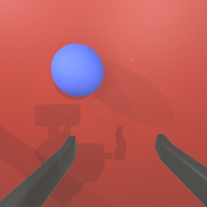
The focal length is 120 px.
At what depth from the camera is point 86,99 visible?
21.7cm

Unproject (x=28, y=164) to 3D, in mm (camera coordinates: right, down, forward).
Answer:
(-169, 138, 289)

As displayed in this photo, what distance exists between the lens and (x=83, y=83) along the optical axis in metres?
0.141

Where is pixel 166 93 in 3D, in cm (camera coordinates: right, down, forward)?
(10.6, -1.7, 20.3)

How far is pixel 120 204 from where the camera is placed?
329 mm

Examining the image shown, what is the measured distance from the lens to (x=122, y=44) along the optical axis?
17.9cm

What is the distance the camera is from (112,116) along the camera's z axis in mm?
227

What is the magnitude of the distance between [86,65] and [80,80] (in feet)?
0.057

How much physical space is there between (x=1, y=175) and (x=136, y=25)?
0.427 metres

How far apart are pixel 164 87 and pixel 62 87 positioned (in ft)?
0.514

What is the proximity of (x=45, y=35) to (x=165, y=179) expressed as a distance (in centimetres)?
36.9

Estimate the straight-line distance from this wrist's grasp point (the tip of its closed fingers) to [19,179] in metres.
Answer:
0.324

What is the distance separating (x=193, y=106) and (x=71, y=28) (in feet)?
0.766

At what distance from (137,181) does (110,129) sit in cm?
16.1

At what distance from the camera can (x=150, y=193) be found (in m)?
0.304

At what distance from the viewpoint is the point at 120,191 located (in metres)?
0.308

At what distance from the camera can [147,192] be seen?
11.96 inches

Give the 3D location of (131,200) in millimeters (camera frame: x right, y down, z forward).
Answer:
(72, 251, 319)

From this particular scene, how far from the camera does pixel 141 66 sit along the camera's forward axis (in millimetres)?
190
